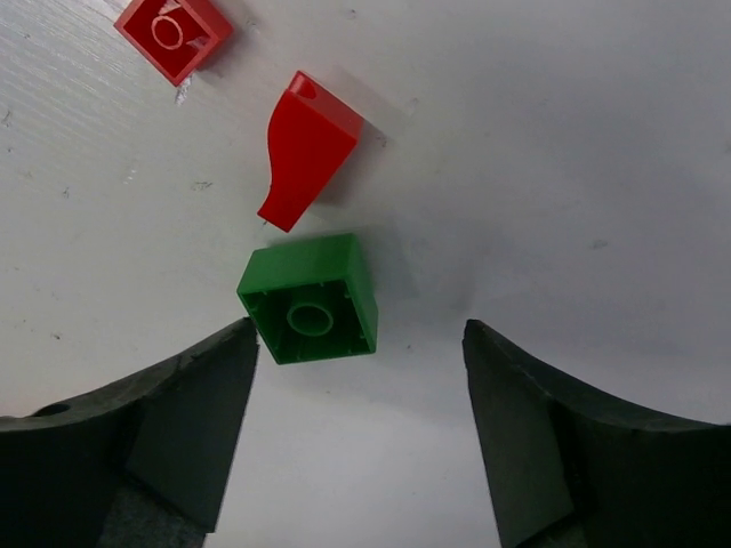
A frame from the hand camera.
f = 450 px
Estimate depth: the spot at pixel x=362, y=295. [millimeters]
It's 130 millimetres away.
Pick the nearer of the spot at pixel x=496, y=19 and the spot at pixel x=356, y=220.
Looks like the spot at pixel x=496, y=19.
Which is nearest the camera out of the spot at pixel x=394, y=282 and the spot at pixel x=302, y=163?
The spot at pixel x=302, y=163.
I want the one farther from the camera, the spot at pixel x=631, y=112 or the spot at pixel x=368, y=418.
The spot at pixel x=368, y=418 is more distant.
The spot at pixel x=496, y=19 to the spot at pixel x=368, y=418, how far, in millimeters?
158 millimetres or so.
